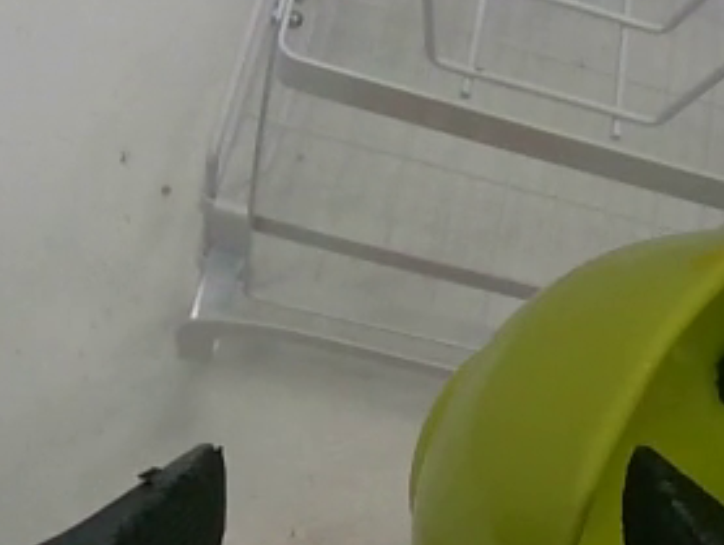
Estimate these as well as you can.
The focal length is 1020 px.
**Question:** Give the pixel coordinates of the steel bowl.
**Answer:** I don't see the steel bowl anywhere in the frame.

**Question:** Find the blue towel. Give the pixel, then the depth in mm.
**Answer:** No blue towel in view, so I can't say.

**Question:** How far off is the lime-green bowl at 519,496 from whoever took this picture? Reply in plain English.
**Answer:** The distance between the lens and the lime-green bowl at 519,496 is 139 mm.

